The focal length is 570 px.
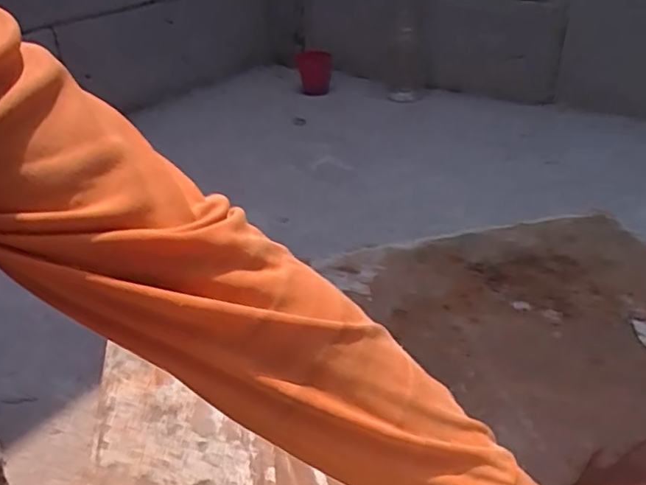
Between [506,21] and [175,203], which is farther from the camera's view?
[506,21]

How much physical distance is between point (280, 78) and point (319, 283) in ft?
4.138

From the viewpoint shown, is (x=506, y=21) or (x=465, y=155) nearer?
(x=465, y=155)

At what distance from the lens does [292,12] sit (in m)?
1.473

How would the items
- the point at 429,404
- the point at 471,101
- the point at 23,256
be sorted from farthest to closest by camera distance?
the point at 471,101 → the point at 429,404 → the point at 23,256

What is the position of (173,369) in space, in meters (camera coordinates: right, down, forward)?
(-0.070, 0.060, 0.271)

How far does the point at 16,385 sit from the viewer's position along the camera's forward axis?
610mm

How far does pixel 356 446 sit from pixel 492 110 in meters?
1.054

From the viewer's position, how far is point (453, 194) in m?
0.954

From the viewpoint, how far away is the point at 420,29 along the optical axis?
4.162 feet

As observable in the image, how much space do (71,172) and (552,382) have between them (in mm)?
412

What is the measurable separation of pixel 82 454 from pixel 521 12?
3.522 feet

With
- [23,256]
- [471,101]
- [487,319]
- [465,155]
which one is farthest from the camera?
[471,101]

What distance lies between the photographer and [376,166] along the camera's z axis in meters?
1.014

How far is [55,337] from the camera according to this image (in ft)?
2.267

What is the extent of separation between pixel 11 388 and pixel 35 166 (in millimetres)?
477

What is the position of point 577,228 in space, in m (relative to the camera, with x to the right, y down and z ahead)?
(0.293, -0.017, 0.663)

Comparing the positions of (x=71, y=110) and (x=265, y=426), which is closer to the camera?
(x=71, y=110)

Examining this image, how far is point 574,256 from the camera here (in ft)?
2.044

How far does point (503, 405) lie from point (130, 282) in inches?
13.32

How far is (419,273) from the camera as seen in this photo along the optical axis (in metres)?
0.620

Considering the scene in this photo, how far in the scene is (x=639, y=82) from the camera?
1118mm

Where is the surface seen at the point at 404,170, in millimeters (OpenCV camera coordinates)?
(143, -125, 1003)
